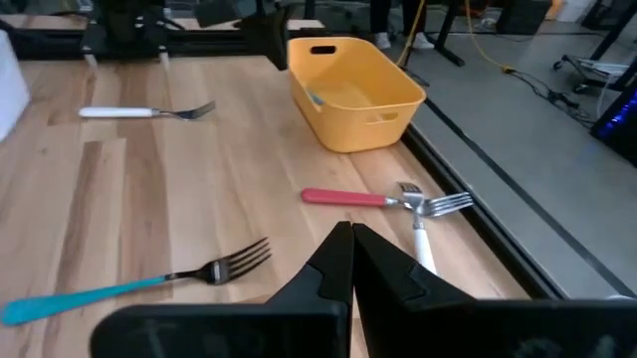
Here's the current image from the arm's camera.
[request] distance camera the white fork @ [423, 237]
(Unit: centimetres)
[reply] 33.9 cm
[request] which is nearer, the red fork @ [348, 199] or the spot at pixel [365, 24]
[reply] the red fork @ [348, 199]
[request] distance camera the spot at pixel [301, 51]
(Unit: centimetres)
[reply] 50.6 cm
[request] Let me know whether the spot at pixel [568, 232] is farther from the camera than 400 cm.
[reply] no
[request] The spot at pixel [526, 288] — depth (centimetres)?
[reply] 32.1 cm
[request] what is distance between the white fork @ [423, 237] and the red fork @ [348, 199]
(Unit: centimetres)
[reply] 9.0 cm
